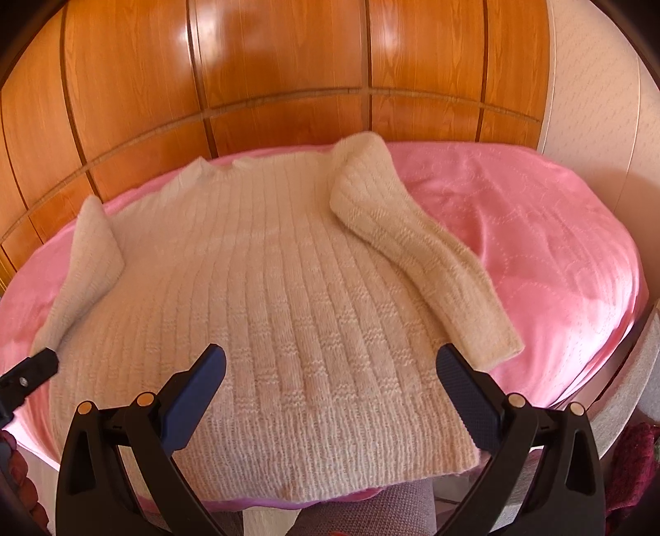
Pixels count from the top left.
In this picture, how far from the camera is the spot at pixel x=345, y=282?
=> 8.6 inches
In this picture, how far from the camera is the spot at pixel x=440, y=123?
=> 23.0 inches
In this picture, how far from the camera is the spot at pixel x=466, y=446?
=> 4.9 inches
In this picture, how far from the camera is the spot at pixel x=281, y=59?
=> 15.5 inches
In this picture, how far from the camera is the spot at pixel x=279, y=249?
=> 10.2 inches
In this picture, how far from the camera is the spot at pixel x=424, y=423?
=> 5.5 inches
